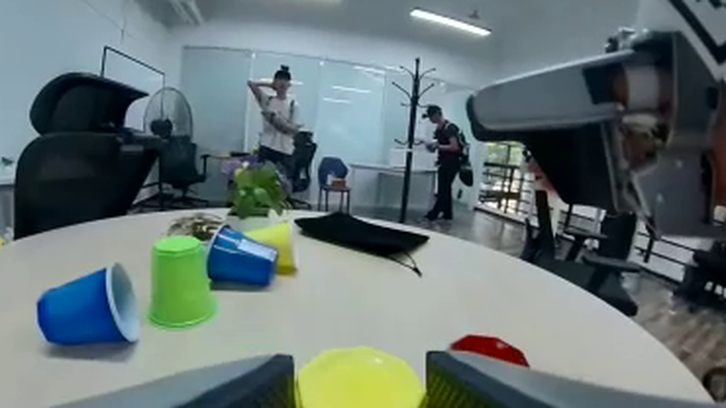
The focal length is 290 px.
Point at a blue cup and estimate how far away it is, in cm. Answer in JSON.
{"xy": [238, 259], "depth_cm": 33.9}
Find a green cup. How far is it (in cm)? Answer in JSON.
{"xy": [181, 301], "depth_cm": 25.2}
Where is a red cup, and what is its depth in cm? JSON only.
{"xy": [469, 344], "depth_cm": 15.9}
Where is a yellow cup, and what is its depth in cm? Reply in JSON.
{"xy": [277, 236], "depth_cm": 39.4}
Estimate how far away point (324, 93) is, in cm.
442.0
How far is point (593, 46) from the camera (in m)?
2.98
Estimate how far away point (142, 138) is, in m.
0.64
